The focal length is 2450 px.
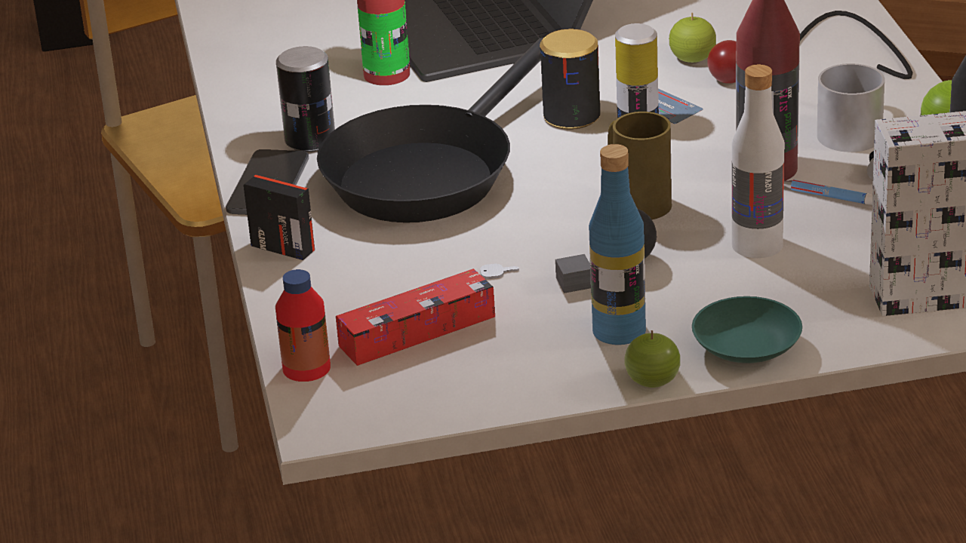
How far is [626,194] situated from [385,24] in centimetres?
68.9

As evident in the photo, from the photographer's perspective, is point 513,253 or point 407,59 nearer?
point 513,253

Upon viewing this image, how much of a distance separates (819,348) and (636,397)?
220 millimetres

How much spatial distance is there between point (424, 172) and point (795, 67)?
48.1 centimetres

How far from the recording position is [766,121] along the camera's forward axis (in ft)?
9.103

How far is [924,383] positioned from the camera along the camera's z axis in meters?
4.242

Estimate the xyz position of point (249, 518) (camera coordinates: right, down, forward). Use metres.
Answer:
(-0.384, 0.406, 4.025)

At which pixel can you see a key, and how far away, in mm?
(496, 271), 2856 mm

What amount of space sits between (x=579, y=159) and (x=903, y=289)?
0.518 metres

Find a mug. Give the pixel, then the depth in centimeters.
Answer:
[849,106], 301.8 centimeters

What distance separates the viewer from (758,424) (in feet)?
13.676

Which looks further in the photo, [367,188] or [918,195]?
[367,188]

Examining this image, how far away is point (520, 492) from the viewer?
4.044m

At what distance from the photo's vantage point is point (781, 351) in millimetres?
2648

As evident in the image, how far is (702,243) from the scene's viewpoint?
2889mm

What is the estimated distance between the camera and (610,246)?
8.701 feet

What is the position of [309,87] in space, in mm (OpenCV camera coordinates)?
(-218, -232, 3073)

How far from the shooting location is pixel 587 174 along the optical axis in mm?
3040

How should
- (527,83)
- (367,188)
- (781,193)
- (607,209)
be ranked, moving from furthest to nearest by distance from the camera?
1. (527,83)
2. (367,188)
3. (781,193)
4. (607,209)
